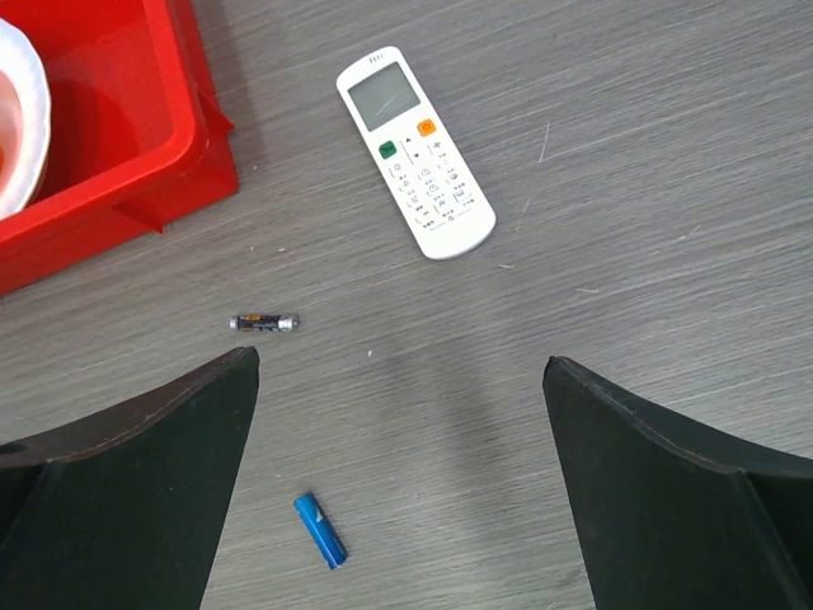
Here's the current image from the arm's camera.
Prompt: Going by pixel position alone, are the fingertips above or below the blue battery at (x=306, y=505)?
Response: above

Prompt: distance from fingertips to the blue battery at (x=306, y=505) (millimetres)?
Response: 171mm

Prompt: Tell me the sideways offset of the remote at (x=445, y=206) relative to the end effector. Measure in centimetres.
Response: 2.3cm right

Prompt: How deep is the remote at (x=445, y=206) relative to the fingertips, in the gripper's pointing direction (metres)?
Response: 0.142m

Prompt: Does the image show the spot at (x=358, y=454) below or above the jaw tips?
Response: below

